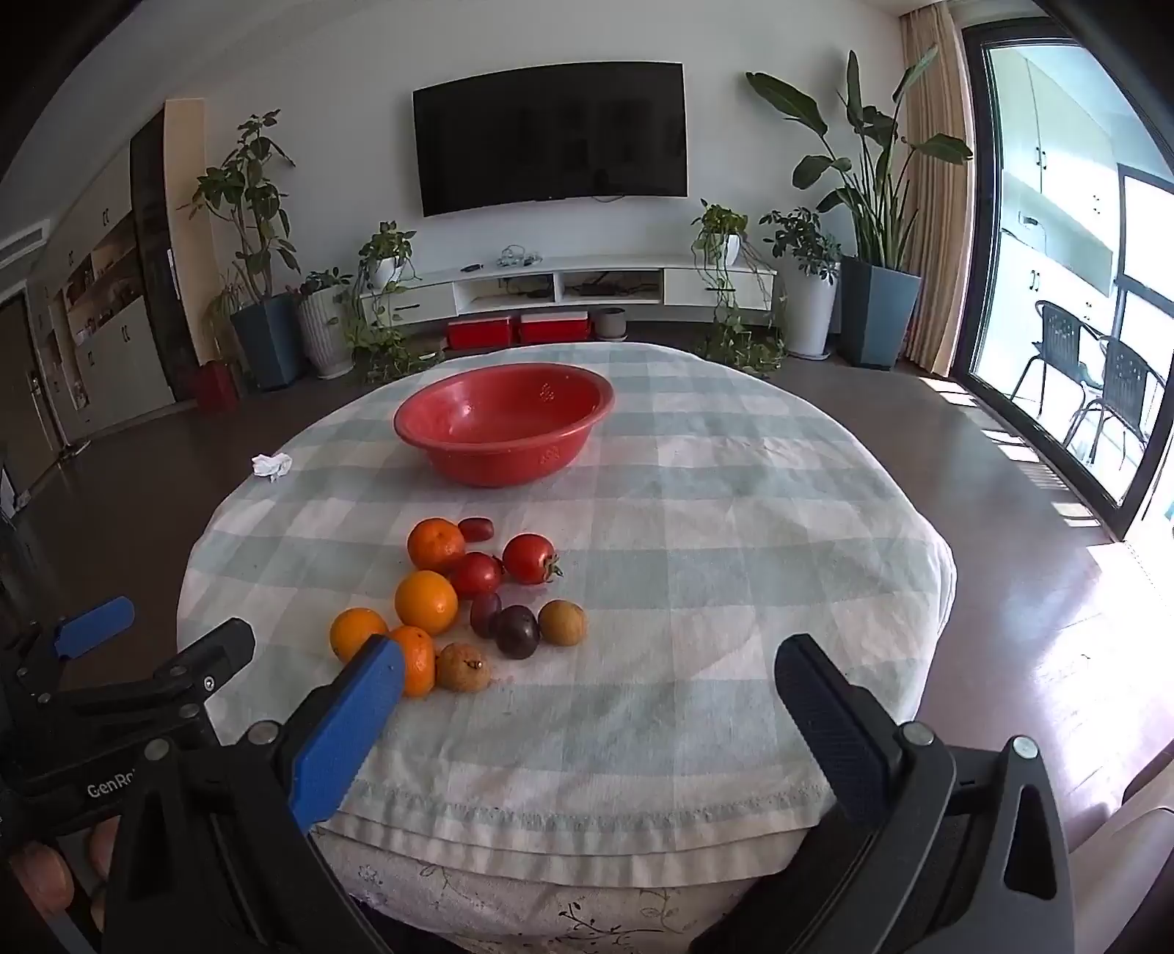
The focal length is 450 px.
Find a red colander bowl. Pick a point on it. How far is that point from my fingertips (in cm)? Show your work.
Where the fingertips would meet: pixel (592, 633), depth ≈ 12.9 cm
Red colander bowl: pixel (503, 425), depth ≈ 46.0 cm
Ahead = object depth − fingertip depth = 46.0 − 12.9 = 33.1 cm
Right of the fingertips ≈ -9.0 cm
Down from the fingertips ≈ -12.4 cm
Distance = √(ahead² + right² + down²) = √(33.1² + (-9.0)² + (-12.4)²) = 36.5 cm
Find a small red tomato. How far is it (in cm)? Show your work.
Position in the image: (532, 561)
Edges: (519, 535), (541, 582)
Span in pixels = √((541 − 519)² + (582 − 535)²) = 52 px
Physical span ≈ 3.3 cm
Distance = focal length × physical span ÷ span in pixels = 450 × 3.3 ÷ 52 = 28.6 cm
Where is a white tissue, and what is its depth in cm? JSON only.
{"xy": [275, 465], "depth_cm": 40.6}
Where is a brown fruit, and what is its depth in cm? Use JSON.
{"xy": [462, 671], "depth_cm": 21.5}
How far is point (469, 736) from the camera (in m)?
0.203
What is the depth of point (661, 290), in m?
2.008
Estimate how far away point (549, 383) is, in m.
0.457
